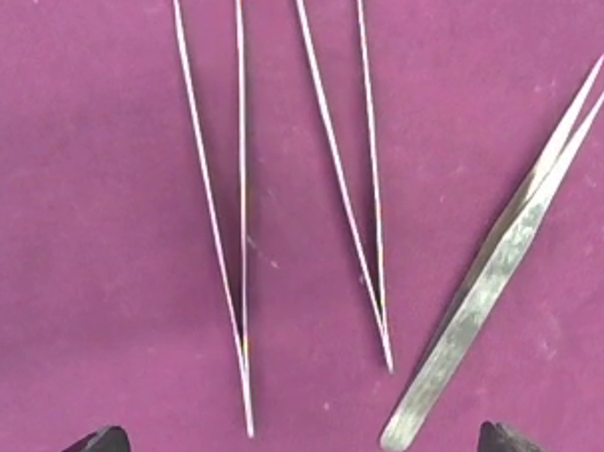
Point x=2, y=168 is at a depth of 21.2 cm.
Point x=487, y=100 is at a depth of 21.6 cm.
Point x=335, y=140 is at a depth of 21.5 cm.
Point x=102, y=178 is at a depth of 21.5 cm.
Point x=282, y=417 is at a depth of 23.7 cm.
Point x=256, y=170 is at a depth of 21.7 cm.
